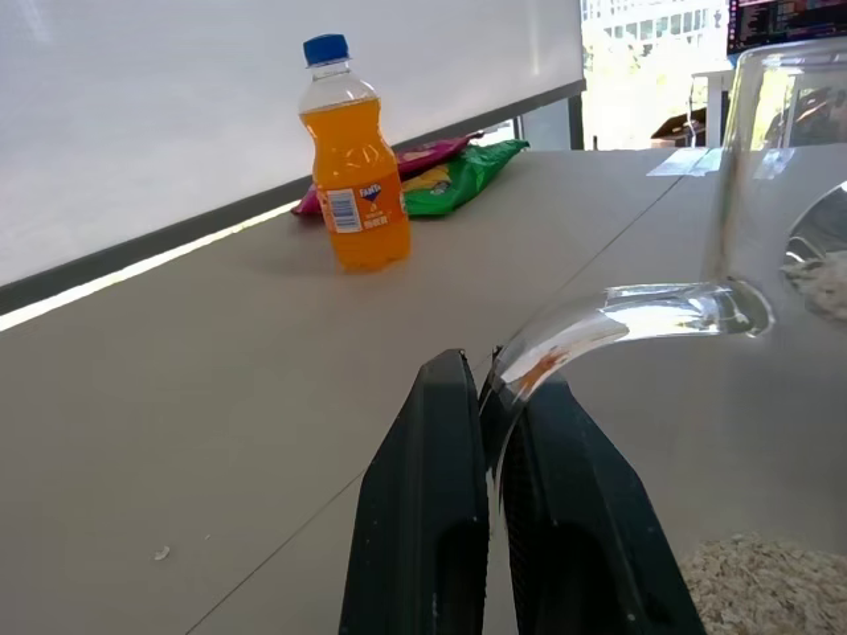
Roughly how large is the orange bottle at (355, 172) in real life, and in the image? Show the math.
Physical span ≈ 16.7 cm
Edges: (327, 35), (375, 268)
Apparent span = √((375 - 327)² + (268 - 35)²) = 238 px
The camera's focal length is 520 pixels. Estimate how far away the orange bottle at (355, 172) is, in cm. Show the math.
Depth = focal length × physical span / apparent span = 520 × 16.7 / 238 = 36.5 cm
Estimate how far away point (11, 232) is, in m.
0.553
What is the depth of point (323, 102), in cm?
36.2
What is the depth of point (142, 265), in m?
0.656
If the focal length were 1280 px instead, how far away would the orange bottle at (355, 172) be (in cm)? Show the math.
Depth = focal length × physical span / apparent span = 1280 × 16.7 / 238 = 89.8 cm
